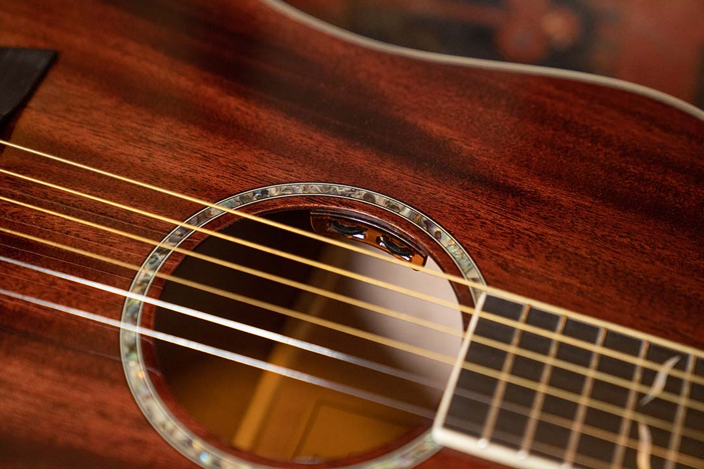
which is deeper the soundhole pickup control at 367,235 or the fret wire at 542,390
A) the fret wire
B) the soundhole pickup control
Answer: B
